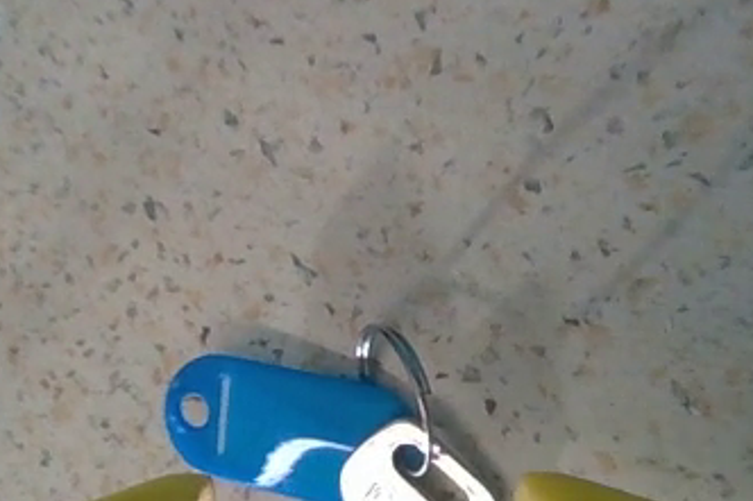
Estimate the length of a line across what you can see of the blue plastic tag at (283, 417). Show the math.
Actual size ~ 2.1 cm
Endpoints: (266, 489), (296, 370)
Size in the image = sqrt((296 - 266)**2 + (489 - 370)**2) = 123 px
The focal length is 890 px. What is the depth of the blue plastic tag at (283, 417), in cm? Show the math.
Depth = focal length * actual size / size in the image = 890 * 2.1 / 123 = 15.2 cm
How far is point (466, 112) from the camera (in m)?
0.147
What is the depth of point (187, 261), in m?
0.175
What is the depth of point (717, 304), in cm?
12.3
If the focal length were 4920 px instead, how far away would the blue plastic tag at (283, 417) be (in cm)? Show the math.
Depth = focal length * actual size / size in the image = 4920 * 2.1 / 123 = 84.0 cm
